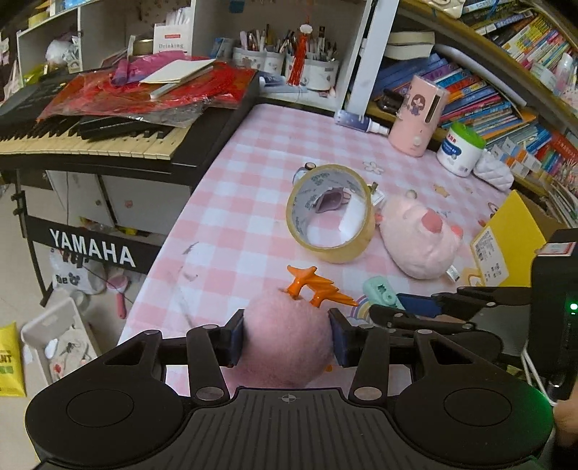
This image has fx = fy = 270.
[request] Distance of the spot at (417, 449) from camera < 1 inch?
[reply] No.
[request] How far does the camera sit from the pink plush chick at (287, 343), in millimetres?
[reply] 115 millimetres.
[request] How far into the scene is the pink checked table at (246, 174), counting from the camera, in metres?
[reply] 0.350 metres.
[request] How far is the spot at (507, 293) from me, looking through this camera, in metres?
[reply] 0.168 metres.
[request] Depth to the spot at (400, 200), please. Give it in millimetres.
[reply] 272 millimetres.
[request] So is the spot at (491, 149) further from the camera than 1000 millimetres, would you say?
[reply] No.
